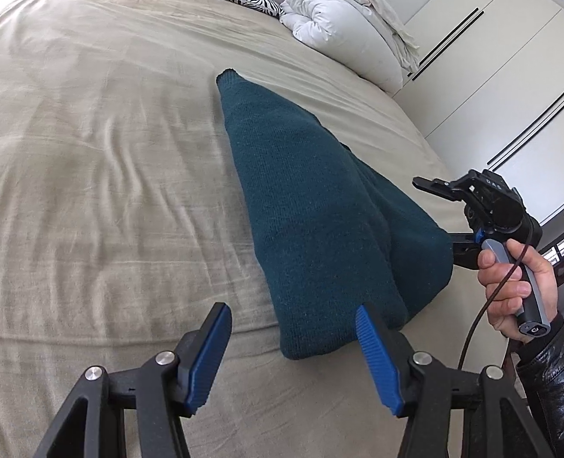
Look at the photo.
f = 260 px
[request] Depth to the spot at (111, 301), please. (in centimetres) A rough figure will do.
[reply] Its depth is about 13 cm.
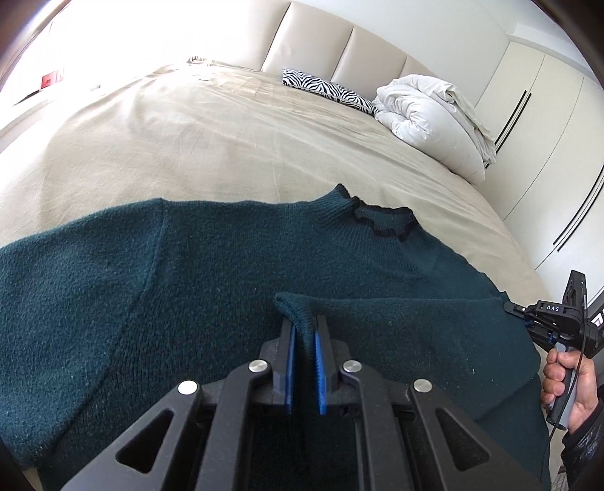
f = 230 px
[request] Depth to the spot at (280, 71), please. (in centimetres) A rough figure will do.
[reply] Its depth is about 108 cm.
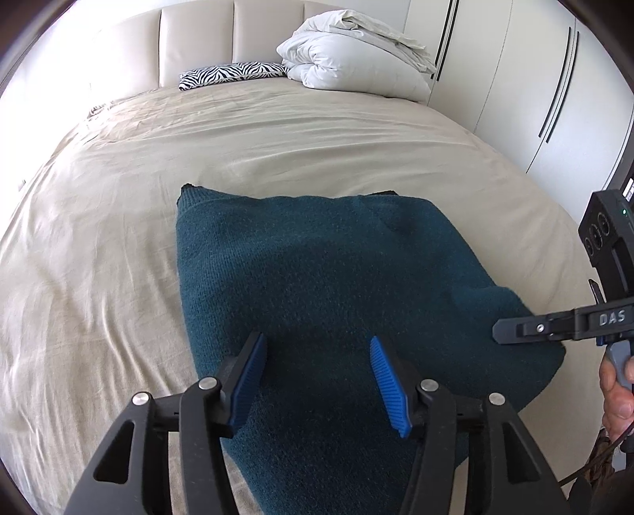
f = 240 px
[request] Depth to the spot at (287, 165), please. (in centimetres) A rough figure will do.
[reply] Its depth is about 30 cm.
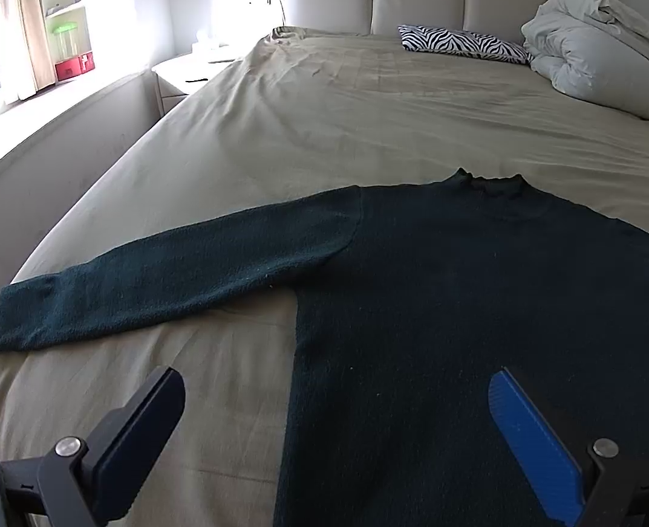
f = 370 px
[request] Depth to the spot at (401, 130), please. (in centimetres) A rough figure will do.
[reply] Its depth is about 64 cm.
